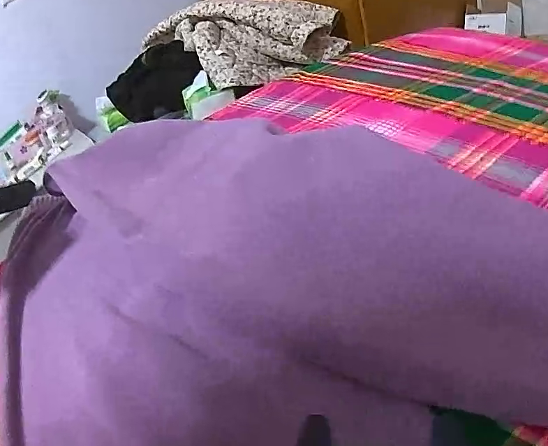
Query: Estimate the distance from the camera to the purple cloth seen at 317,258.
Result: 19.9 centimeters
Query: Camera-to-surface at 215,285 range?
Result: 21.5 centimeters
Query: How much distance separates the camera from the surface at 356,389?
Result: 15.3 centimeters
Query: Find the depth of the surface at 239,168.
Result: 28.3 centimeters
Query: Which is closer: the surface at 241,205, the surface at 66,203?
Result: the surface at 241,205
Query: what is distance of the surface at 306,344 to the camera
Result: 17.2 centimeters
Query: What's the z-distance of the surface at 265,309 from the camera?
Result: 19.0 centimeters
